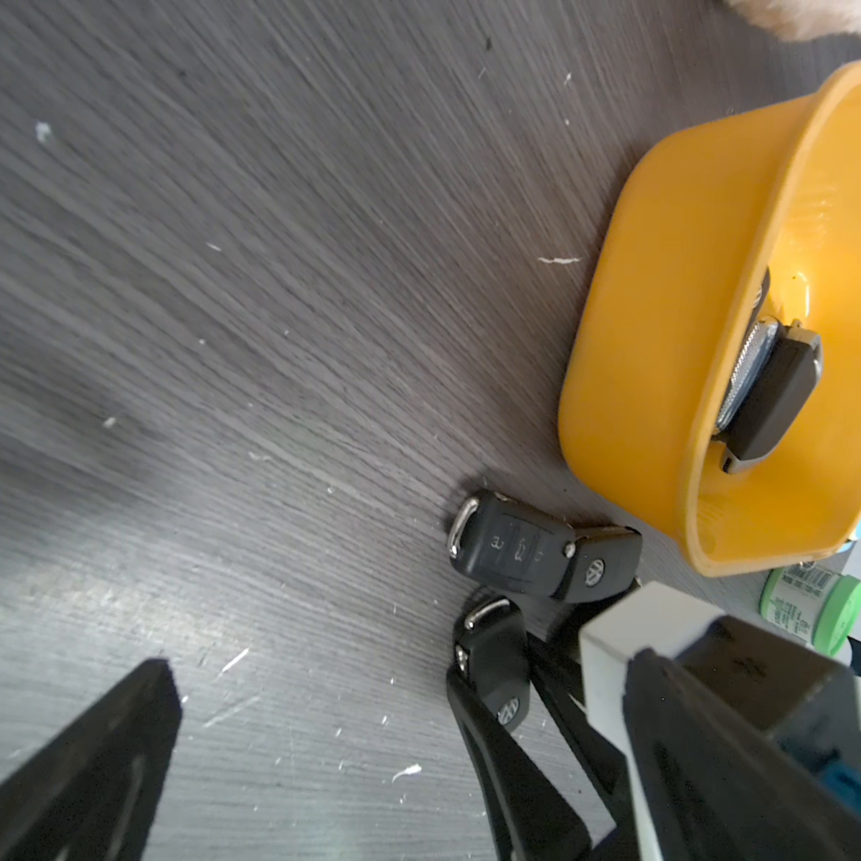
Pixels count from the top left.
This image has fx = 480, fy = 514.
With depth held fixed, what translation aligns the gripper with the yellow box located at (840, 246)?
A) right: 235 millimetres; up: 49 millimetres
B) left: 235 millimetres; down: 49 millimetres
C) right: 235 millimetres; down: 49 millimetres
D) left: 235 millimetres; up: 49 millimetres
A
How much space is there between your fingertips and the black car key located at (510, 545)?
A) 104 millimetres
B) 403 millimetres
C) 256 millimetres
D) 163 millimetres
A
how far ahead of the gripper tips is the yellow box along its axis
A) 202 millimetres
B) 421 millimetres
C) 879 millimetres
A
